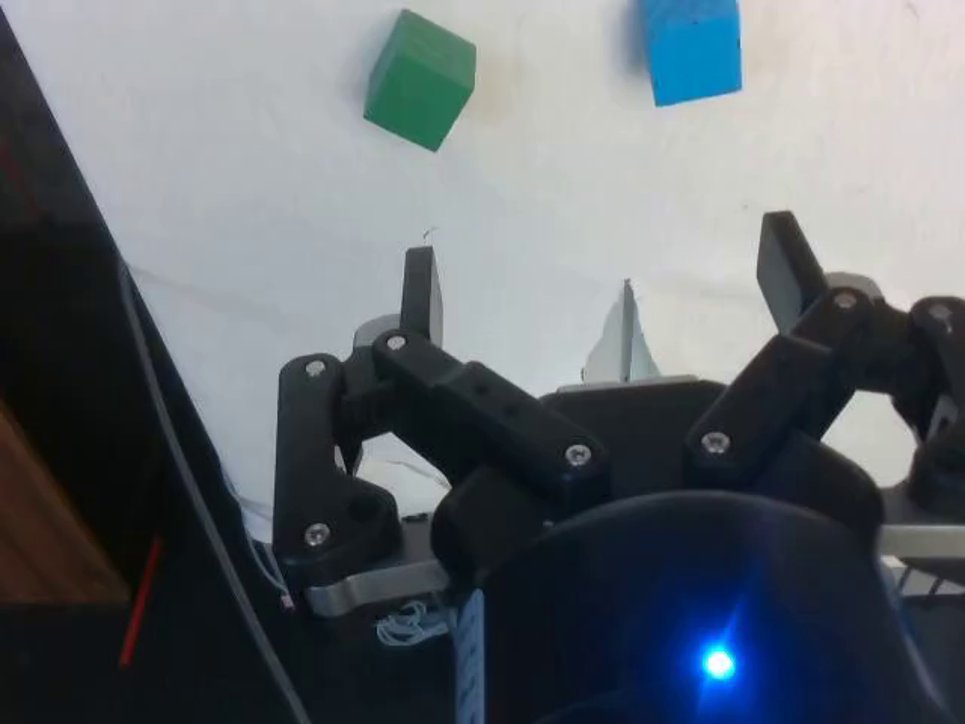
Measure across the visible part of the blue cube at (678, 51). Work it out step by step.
Actual size ≈ 5.2 cm
Edges: (644, 54), (740, 46)
Size in the image = √((740 - 644)² + (54 - 46)²) = 96 px
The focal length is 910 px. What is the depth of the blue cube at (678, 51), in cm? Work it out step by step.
Distance from the camera = focal length × actual size / size in the image = 910 × 5.2 / 96 = 49.3 cm
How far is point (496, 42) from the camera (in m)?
0.562
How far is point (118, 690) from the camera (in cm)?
140.1
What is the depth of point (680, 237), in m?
0.669
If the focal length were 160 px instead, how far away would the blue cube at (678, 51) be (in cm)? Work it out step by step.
Distance from the camera = focal length × actual size / size in the image = 160 × 5.2 / 96 = 8.7 cm
